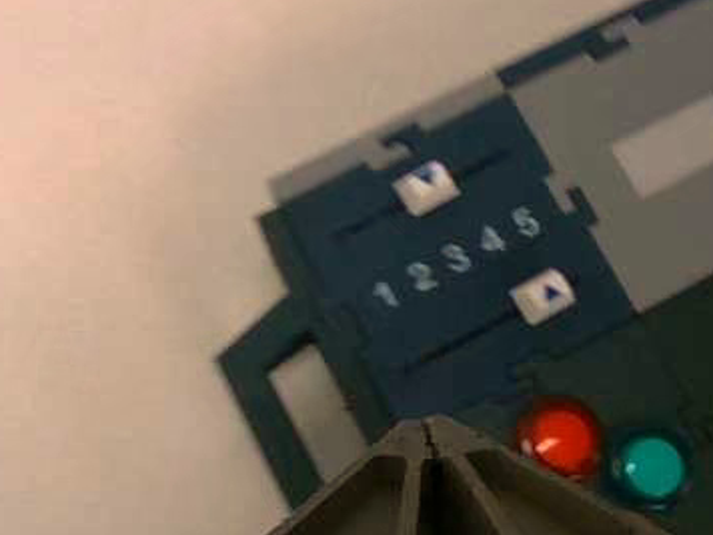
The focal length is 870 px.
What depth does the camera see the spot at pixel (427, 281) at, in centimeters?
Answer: Approximately 32.1 centimeters.
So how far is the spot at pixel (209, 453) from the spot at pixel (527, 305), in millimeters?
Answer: They're about 168 millimeters apart.
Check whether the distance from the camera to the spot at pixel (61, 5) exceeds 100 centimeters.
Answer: No.
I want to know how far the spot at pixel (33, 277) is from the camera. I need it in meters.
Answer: The spot at pixel (33, 277) sits about 0.410 meters away.
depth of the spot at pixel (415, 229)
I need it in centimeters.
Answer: About 32.5 centimeters.
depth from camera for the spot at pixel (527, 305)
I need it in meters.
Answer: I'd estimate 0.309 meters.
